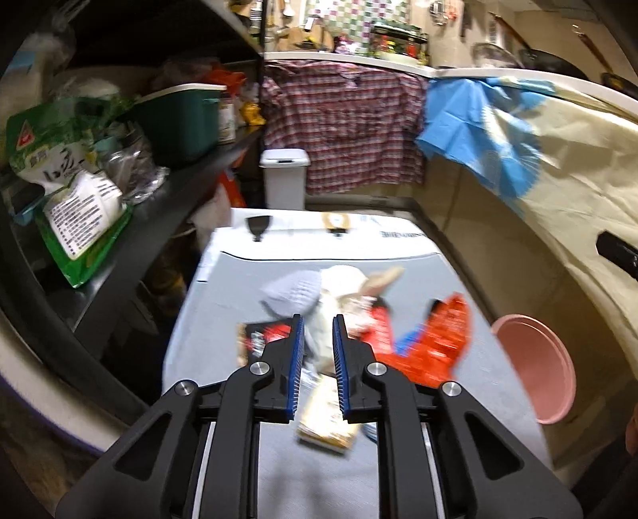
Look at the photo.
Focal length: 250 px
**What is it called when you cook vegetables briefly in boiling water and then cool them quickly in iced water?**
Blanching

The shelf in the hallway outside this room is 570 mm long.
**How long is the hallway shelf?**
The hallway shelf is 570 mm long.

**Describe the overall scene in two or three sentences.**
A black two-fingered gripper reaches towards a pile of packets and wrappers on a grey surface in what looks like a kitchen. Dark shelves holding bags and a green container stand on the left, and a counter with cloths hanging over its edge runs along the back and right. A pink tub sits low down on the right.

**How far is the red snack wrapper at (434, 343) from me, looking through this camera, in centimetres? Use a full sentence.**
The camera is separated from the red snack wrapper at (434, 343) by 21.7 cm.

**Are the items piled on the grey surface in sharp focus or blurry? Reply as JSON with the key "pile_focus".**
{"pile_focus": "blurry"}

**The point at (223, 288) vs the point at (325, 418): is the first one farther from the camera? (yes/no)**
Yes

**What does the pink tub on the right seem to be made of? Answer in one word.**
Plastic

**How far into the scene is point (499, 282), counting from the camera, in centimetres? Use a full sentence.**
Along the camera's viewing axis, point (499, 282) is 65.0 cm out.

